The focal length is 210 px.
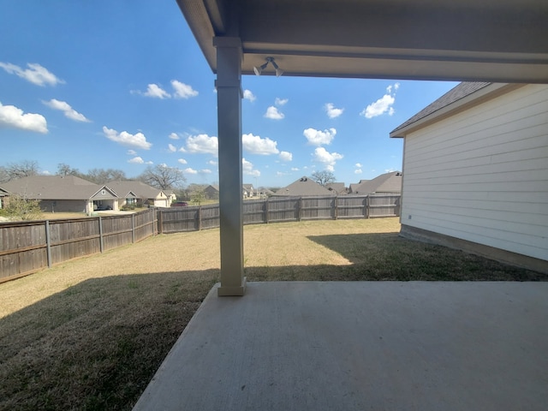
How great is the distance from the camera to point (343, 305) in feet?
7.64

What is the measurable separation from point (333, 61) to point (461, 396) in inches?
129

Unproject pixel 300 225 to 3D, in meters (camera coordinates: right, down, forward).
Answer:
(1.36, 1.02, 10.87)

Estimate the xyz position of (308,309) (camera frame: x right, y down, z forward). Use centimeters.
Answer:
(36, 109, 225)

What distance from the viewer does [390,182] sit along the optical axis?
924 inches

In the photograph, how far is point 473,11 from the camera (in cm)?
227

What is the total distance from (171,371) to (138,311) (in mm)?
1540

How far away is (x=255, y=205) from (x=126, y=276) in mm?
8206

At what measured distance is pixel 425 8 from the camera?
2275mm

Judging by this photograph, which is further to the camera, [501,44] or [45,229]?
[45,229]

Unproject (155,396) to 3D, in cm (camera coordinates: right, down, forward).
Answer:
(-71, 115, 129)

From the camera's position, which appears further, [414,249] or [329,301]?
[414,249]

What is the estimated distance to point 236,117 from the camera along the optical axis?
2.32 m

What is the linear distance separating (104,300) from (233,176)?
2.67 metres

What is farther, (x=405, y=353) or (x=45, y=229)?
(x=45, y=229)

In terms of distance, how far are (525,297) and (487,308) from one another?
0.73m

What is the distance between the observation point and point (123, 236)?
27.0ft

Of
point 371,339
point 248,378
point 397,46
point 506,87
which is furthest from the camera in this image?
point 506,87

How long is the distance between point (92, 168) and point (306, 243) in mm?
55795

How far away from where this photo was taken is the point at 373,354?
1596mm

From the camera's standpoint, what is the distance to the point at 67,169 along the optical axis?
41.6 m

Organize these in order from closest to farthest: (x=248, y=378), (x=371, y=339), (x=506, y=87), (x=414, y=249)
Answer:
(x=248, y=378) < (x=371, y=339) < (x=506, y=87) < (x=414, y=249)

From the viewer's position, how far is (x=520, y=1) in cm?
216
